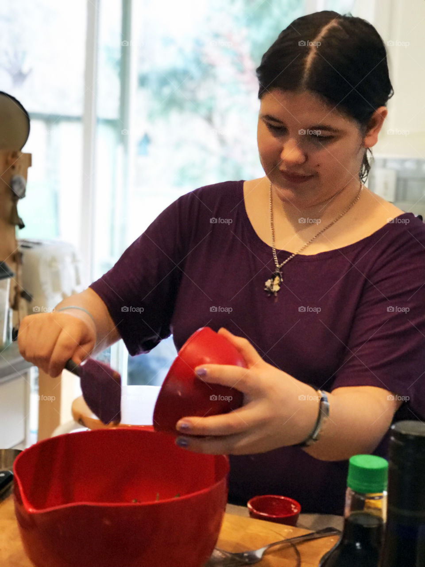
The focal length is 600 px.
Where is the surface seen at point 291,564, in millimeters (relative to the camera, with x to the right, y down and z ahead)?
(83, 294, 625)

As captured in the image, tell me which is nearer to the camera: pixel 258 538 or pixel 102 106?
pixel 258 538

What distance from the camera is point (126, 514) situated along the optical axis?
0.51 m

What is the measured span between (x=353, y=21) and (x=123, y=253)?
1.78 feet

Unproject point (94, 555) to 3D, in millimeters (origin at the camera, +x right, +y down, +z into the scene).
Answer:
(-102, 236, 516)

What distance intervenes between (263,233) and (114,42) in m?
2.09

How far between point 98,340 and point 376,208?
51 centimetres

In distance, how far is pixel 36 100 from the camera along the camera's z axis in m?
2.77

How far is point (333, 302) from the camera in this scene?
0.96m

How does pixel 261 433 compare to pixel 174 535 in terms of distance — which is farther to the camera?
pixel 261 433

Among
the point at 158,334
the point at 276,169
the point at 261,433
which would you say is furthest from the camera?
the point at 158,334

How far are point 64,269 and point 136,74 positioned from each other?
1.22 meters

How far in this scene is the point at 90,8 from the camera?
2.72 metres

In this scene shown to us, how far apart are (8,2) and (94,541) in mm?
2732

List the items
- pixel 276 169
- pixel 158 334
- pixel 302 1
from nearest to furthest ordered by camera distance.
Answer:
pixel 276 169 < pixel 158 334 < pixel 302 1

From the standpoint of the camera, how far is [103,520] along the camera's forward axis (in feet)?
1.66

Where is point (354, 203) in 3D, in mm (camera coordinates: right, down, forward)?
(245, -138, 1028)

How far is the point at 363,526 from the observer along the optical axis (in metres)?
0.49

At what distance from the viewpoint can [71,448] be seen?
70 centimetres

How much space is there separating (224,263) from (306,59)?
364 mm

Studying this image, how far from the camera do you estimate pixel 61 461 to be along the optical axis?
688 mm

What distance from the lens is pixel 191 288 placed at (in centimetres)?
106

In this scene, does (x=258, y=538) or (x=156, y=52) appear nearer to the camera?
(x=258, y=538)
